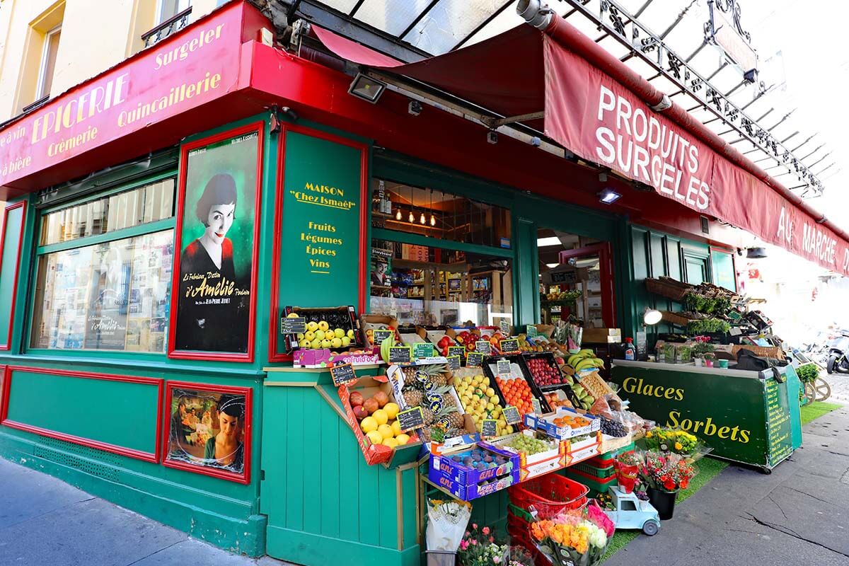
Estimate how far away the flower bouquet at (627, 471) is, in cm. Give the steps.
Endpoints: (627, 451), (627, 493)
Physical size ≈ 38.1 cm
Apparent size = 493 - 451 = 42 px
Focal length ≈ 420 px
Distance = focal length · physical size / apparent size = 420 · 38.1 / 42 = 381.0 cm
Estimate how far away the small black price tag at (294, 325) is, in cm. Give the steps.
Endpoints: (280, 325), (305, 325)
Physical size ≈ 21.2 cm
Apparent size = 305 - 280 = 25 px
Distance = focal length · physical size / apparent size = 420 · 21.2 / 25 = 356.2 cm
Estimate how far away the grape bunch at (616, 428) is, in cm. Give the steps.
Endpoints: (600, 423), (628, 432)
Physical size ≈ 28.0 cm
Apparent size = √((628 - 600)² + (432 - 423)²) = 29 px
Distance = focal length · physical size / apparent size = 420 · 28.0 / 29 = 405.5 cm
